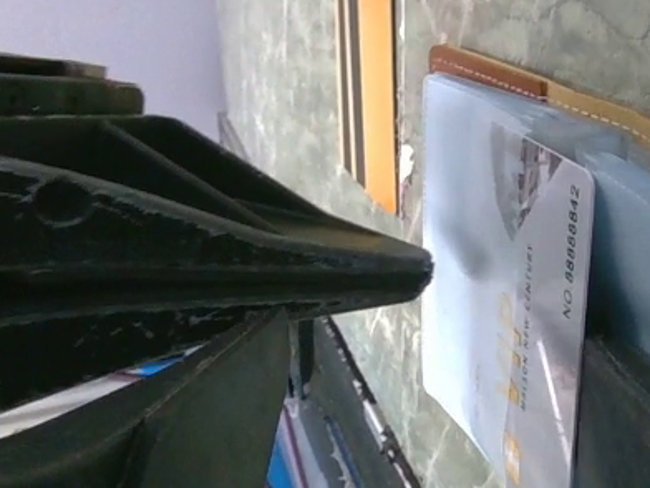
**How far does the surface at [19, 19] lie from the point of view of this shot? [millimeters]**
690 mm

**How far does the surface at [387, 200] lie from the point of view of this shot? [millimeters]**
267 mm

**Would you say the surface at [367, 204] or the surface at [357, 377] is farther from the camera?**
The surface at [357, 377]

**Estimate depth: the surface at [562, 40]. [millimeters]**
140 mm

